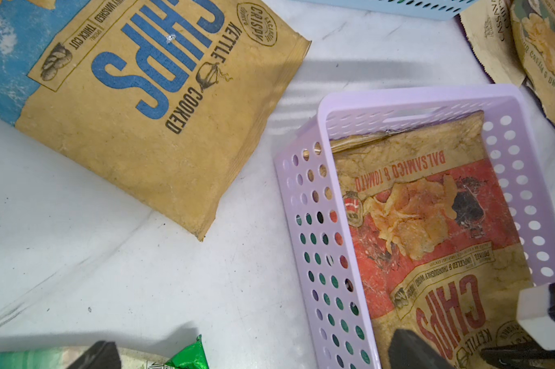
What is the current distance between the fingertips and the blue-label CHIPS bag at pixel [126, 53]?
Options: 32 cm | 19 cm | 55 cm
19 cm
If the gripper were to line up with the lilac basket at pixel [367, 112], would it shift left or right?
Options: right | left
right
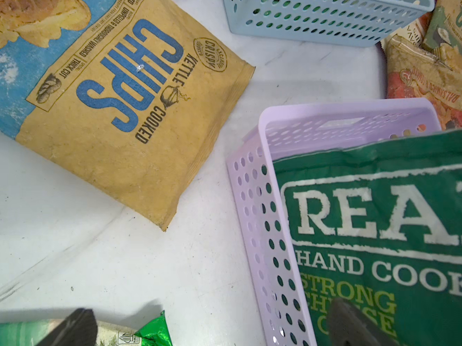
What is the current distance between the fingertips and the lilac basket at pixel [280, 131]?
Options: 32 cm | 17 cm | 9 cm
17 cm
If the gripper were to line up with the blue basket at pixel [283, 6], would it shift left or right?
Options: left | right
right
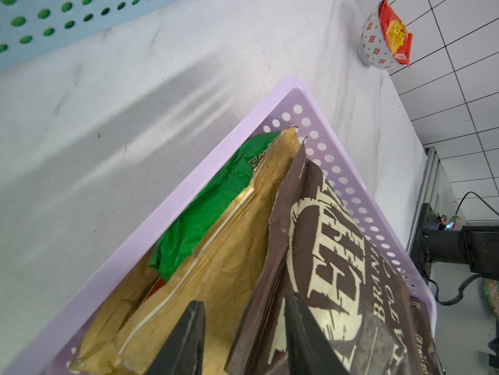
What is the current distance between the fingertips and the lilac basket at pixel [288, 107]?
Options: 18 cm | 2 cm | 4 cm | 9 cm
18 cm
If the gripper were to line up with the green bag at pixel [180, 238], would it shift left or right?
Options: left | right
left
